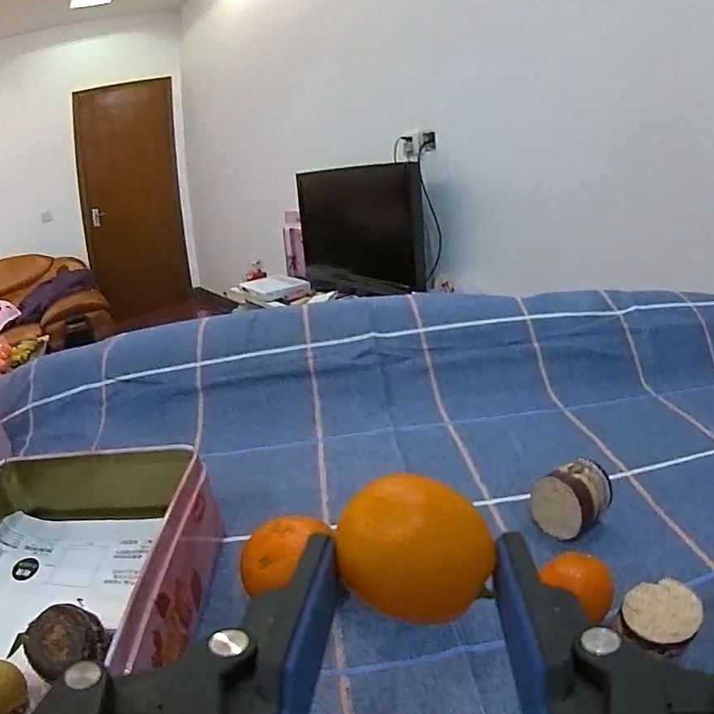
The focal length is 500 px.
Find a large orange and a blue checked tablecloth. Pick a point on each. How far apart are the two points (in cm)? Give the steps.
Large orange: pixel (416, 548), depth ≈ 10.5 cm
Blue checked tablecloth: pixel (429, 384), depth ≈ 37.3 cm
Offset in the image plane ≈ 5.5 cm
Depth offset = 37.3 - 10.5 = 26.8 cm
Total distance = √(offset in the image plane² + depth offset²) = √(5.5² + 26.8²) = 27.4 cm
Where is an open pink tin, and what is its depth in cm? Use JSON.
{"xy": [167, 581], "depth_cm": 17.1}
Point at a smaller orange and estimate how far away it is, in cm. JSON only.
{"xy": [269, 556], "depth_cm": 19.0}
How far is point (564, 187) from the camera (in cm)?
121.3
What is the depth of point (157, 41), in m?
2.874
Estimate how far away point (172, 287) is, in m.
3.854
